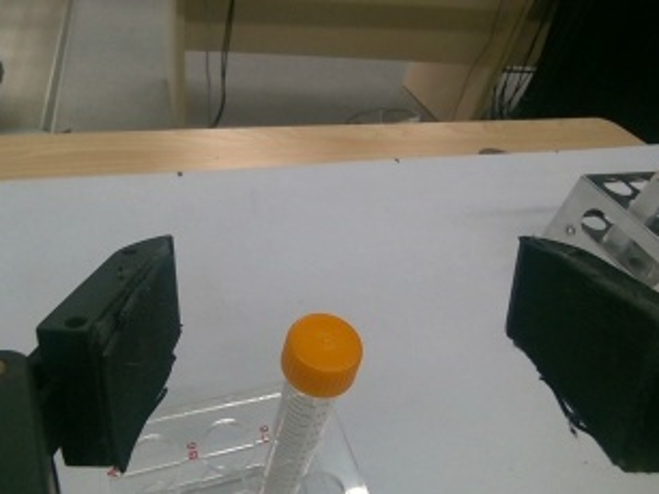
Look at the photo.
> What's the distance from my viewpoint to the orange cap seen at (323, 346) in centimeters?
Maybe 12.3 centimeters.
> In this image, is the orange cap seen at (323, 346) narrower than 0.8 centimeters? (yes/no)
No
